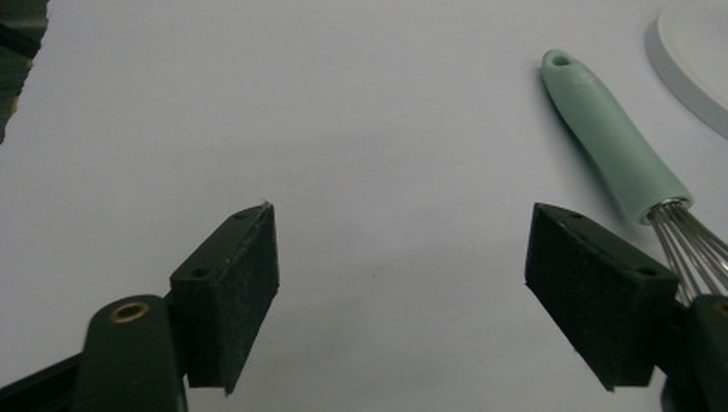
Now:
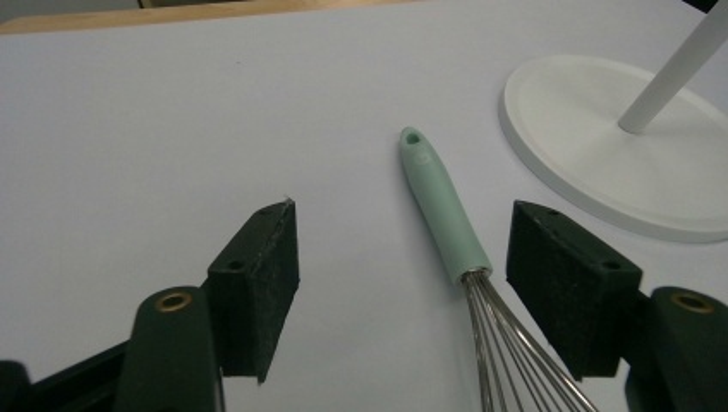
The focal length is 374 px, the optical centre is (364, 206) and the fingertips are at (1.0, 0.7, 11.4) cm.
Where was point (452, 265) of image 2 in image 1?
[628, 199]
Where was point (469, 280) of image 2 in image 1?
[658, 215]
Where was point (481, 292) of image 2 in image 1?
[678, 228]
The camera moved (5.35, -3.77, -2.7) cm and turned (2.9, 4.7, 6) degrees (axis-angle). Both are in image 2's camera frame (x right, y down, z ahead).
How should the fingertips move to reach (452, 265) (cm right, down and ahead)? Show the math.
Same point in image 1: (628, 199)
Lens distortion: small
With the camera's turn undone = (628, 199) rotated by (-2.9, -4.7, -6) degrees = (583, 193)
Shift in x = 583 - 452 = 131 px
Pixels from centre = 583 - 364 = 219 px
Depth = (focal length * move right - pixels from centre * move ahead) / shift = (374 * 5.35 - 219 * (-2.7)) / 131 = (2000.9 - (-591.3)) / 131 = 2592.2 / 131 = 19.8 cm
Right of the camera = (x - centre x) * depth / focal length = (452 - 364) * 19.8 / 374 = 4.7 cm
Down from the camera = (y - centre y) * depth / focal length = (265 - 206) * 19.8 / 374 = 3.1 cm
Offset = (right, down, depth) - fingertips = (4.7, 3.1, 19.8) - (1.0, 0.7, 11.4) = (3.7, 2.4, 8.4) cm
If I closed now, would that point be between the fingertips? no
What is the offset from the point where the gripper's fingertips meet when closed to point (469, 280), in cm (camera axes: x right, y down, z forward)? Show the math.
Same point in image 1: (658, 215)
Lens distortion: small
With the camera's turn undone = (658, 215) rotated by (-2.9, -4.7, -6) degrees = (612, 205)
Shift in x = 612 - 469 = 143 px
Pixels from centre = 612 - 364 = 248 px
Depth = (focal length * move right - pixels from centre * move ahead) / shift = (374 * 5.35 - 248 * (-2.7)) / 143 = (2000.9 - (-669.6)) / 143 = 2670.5 / 143 = 18.7 cm
Right of the camera = (x - centre x) * depth / focal length = (469 - 364) * 18.7 / 374 = 5.2 cm
Down from the camera = (y - centre y) * depth / focal length = (280 - 206) * 18.7 / 374 = 3.7 cm
Offset = (right, down, depth) - fingertips = (5.2, 3.7, 18.7) - (1.0, 0.7, 11.4) = (4.2, 3.0, 7.3) cm
If I closed now, would that point be between the fingertips? no
